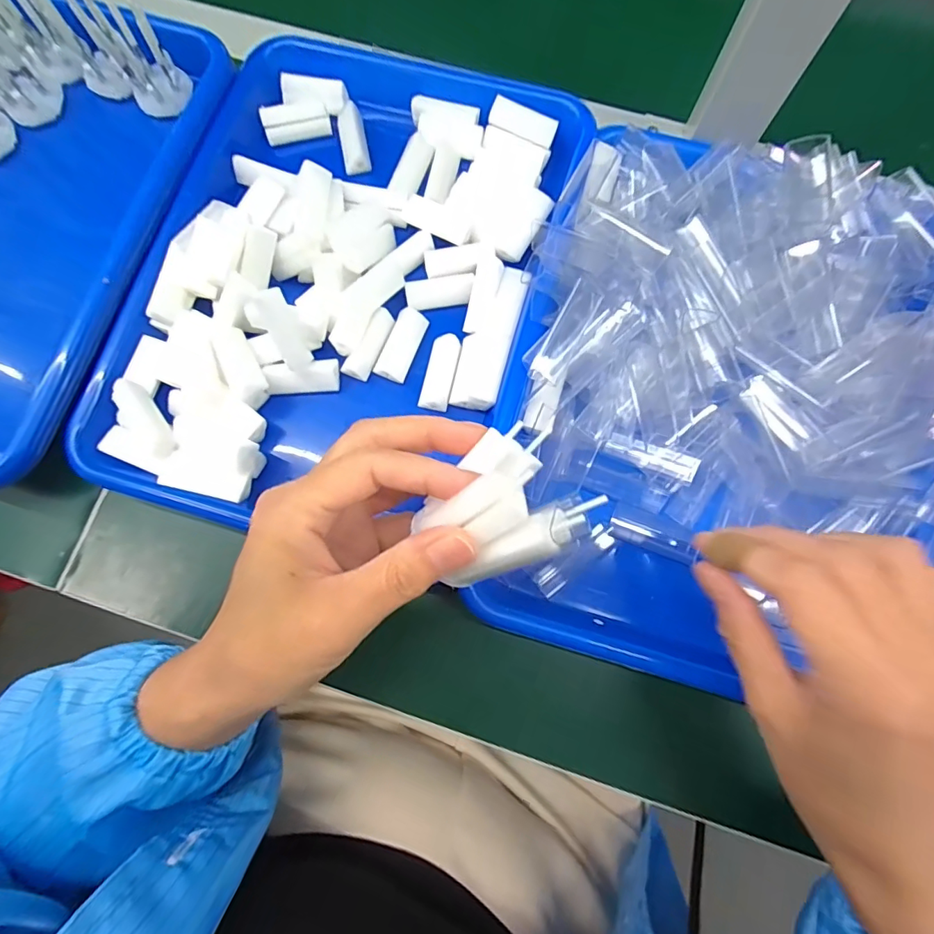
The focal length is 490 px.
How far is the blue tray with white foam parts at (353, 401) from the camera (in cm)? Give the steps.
Endpoints: (377, 54), (241, 531)
Actual span ≈ 31.9 cm
Span in pixels = √((377 − 241)² + (531 − 54)²) = 496 px
Distance = focal length × actual span ÷ span in pixels = 490 × 31.9 ÷ 496 = 31.5 cm
